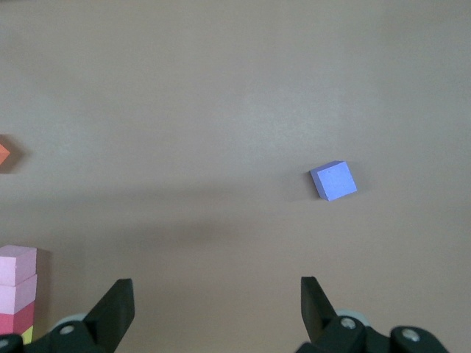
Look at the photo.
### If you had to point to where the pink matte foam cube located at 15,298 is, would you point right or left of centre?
left

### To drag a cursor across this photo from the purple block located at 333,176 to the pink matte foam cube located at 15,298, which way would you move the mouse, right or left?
left

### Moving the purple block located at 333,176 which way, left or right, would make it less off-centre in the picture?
left

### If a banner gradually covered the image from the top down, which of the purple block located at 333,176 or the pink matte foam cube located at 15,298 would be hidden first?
the purple block

